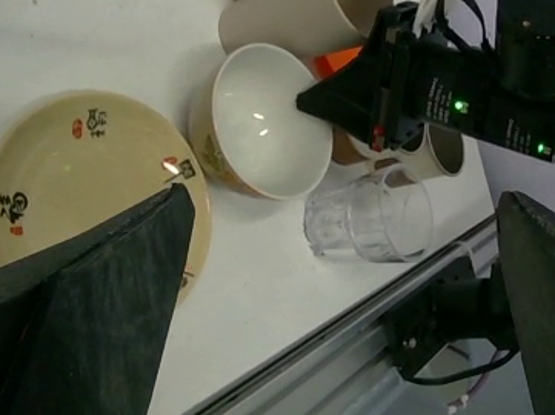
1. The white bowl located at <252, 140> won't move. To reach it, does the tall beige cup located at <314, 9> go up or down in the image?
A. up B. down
B. down
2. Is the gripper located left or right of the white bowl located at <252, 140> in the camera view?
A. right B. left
A. right
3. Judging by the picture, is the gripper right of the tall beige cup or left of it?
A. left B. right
B. right
